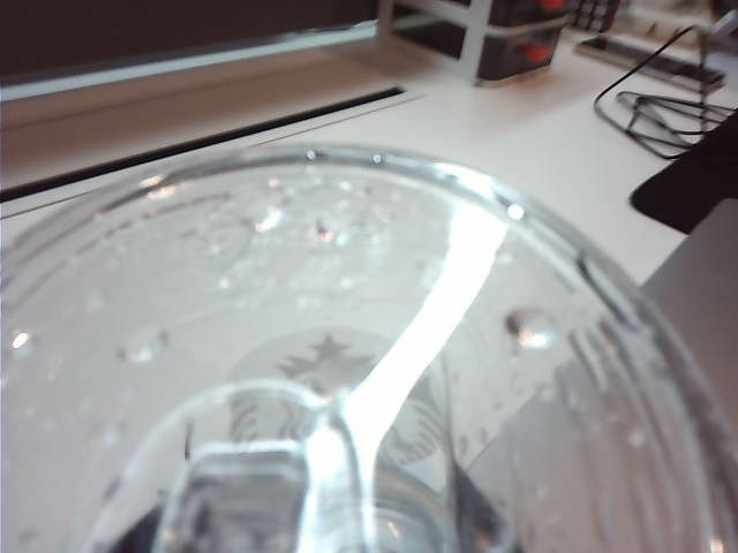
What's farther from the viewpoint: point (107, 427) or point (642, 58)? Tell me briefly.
The farther one is point (642, 58).
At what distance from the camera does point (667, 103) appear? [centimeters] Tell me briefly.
Roughly 54.4 centimetres.
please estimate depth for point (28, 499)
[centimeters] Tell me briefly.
17.6 centimetres, roughly.
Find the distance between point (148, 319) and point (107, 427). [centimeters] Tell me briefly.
The distance is about 5.9 centimetres.
